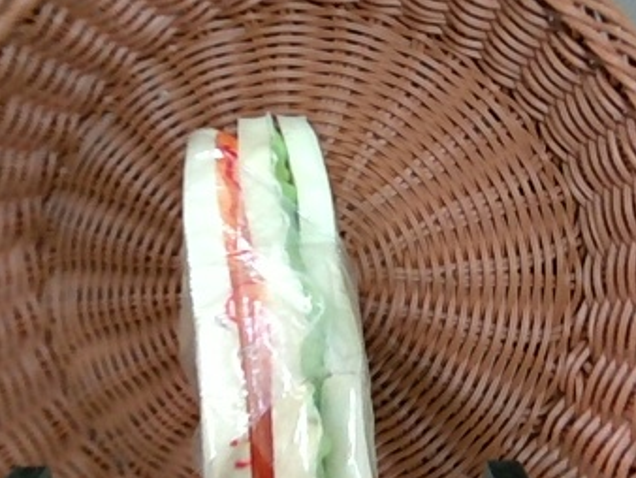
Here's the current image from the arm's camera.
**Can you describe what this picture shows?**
A sandwich in clear plastic wrap, with red and green fillings between slices of white bread, lies in a woven brown basket.

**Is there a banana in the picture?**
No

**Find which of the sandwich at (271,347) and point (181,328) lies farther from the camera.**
point (181,328)

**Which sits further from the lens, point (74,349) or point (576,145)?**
point (74,349)

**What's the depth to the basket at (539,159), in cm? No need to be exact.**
28 centimetres

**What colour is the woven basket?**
Reddish brown

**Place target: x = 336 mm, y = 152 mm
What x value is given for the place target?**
The x value for the place target is 336 mm.

